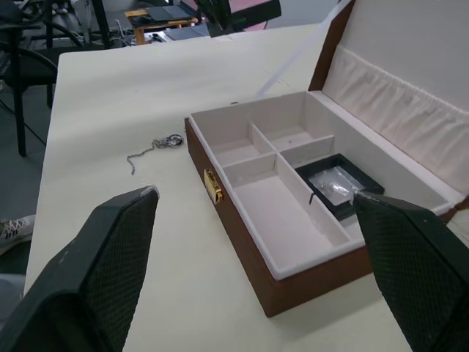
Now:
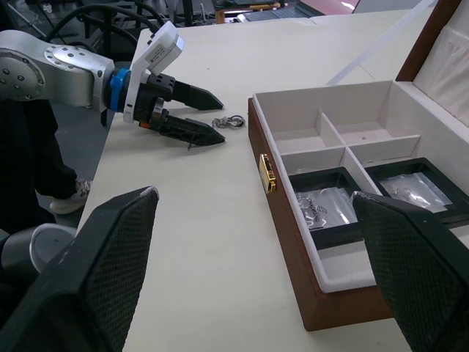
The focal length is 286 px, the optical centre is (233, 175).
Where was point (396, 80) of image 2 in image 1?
[309, 90]
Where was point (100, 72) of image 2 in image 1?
moved
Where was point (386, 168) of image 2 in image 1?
[312, 166]
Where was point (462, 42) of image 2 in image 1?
[351, 58]
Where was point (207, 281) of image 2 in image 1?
[172, 295]
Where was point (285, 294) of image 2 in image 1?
[245, 290]
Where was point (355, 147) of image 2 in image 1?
[284, 152]
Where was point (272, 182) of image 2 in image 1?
[218, 193]
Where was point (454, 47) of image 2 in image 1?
[347, 62]
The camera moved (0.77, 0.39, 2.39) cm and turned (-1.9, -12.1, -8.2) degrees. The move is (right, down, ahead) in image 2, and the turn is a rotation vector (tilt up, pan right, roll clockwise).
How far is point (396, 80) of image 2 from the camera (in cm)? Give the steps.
Same point in image 1: (309, 90)
Lens distortion: small
Corrected for the turn = (309, 90) rotated by (1.9, 12.1, 8.2) degrees = (393, 89)
Shift in y = 89 − 80 = 9 px, too small to triangulate
Depth ≈ 32.4 cm
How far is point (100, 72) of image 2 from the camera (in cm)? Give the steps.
Same point in image 1: it moved, so can't triangulate
Depth ≈ 30.9 cm
